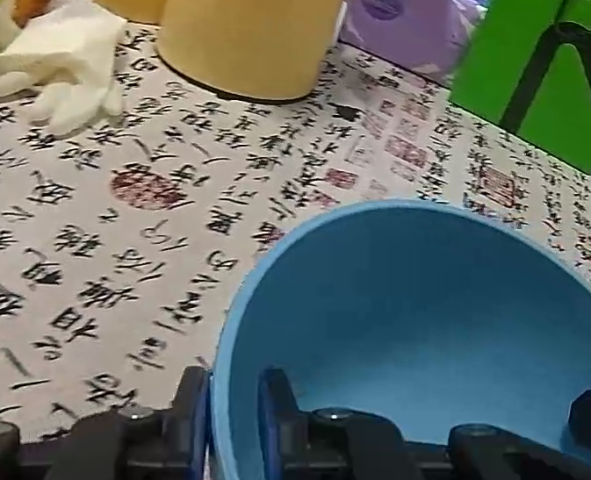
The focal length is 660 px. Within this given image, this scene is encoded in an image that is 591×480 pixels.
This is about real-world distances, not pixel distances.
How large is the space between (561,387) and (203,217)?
232 mm

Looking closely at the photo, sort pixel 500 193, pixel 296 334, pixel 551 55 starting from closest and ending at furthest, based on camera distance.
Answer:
1. pixel 296 334
2. pixel 500 193
3. pixel 551 55

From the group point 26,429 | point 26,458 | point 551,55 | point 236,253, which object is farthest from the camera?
point 551,55

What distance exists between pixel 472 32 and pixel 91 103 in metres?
0.403

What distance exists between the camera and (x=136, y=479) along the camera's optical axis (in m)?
0.093

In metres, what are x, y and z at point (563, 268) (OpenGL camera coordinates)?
(0.089, -0.010, -0.204)

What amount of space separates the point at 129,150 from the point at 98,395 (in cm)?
18.7

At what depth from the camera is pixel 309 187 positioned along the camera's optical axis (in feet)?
1.447

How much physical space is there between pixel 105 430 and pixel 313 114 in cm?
44.8

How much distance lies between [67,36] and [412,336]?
13.33 inches

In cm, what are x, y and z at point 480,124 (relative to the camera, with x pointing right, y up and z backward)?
(18.6, 11.4, -63.0)

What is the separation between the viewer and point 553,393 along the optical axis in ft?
0.677

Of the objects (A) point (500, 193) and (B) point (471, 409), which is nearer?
(B) point (471, 409)

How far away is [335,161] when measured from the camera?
47.5 cm

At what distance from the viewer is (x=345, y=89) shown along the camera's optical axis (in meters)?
0.573

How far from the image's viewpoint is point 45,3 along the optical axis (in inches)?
18.50

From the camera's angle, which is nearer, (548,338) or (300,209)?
(548,338)

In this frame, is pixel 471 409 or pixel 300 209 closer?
pixel 471 409

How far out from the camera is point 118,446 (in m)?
0.090

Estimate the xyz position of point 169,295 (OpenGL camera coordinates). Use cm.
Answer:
(-6.2, -2.8, -32.1)

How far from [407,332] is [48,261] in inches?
7.38

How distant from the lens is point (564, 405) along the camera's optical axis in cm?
20.4

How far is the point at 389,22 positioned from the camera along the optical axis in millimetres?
651
